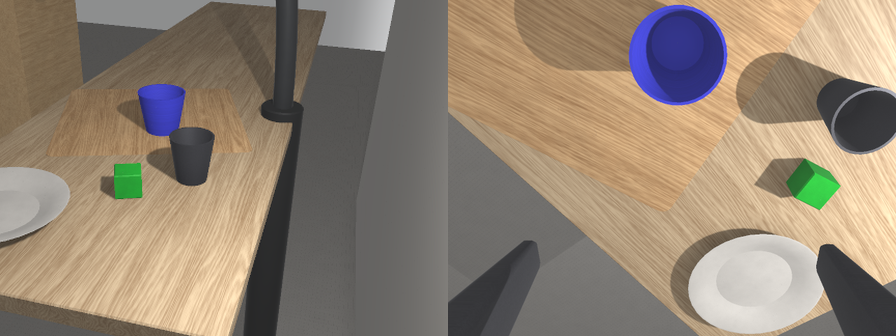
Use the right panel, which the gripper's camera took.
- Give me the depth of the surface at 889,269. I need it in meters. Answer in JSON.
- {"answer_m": 0.558}
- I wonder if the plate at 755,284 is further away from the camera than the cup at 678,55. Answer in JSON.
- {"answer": true}
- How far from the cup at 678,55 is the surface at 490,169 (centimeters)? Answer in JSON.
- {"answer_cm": 134.6}
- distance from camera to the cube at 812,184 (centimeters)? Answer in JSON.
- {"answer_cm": 44.3}
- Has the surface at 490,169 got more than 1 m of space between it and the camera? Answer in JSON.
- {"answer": true}
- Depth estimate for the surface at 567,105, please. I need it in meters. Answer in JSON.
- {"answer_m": 0.440}
